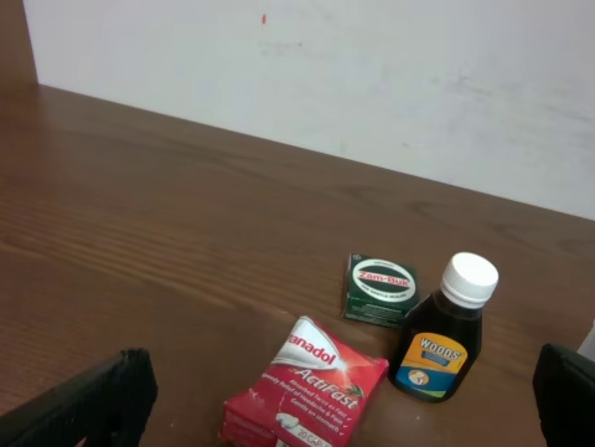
The 3D distance between pixel (339, 283) and pixel (196, 240) comes to 14 cm.
Seen from the camera, pixel (139, 176) lies at a depth of 49 cm.
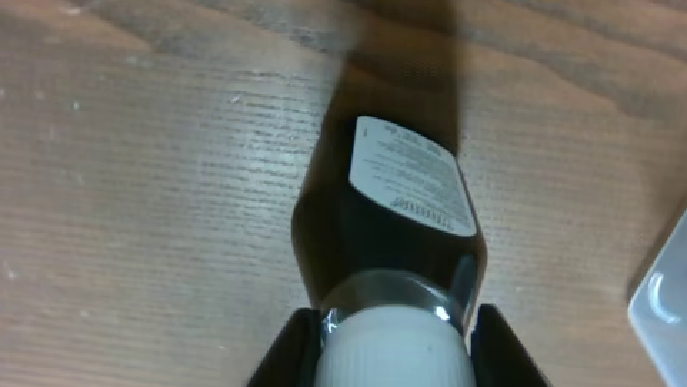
The 3D distance between pixel (152, 193) and pixel (149, 290) comes to 5 cm.
Seen from the camera, pixel (152, 82) lies at a depth of 16 cm.
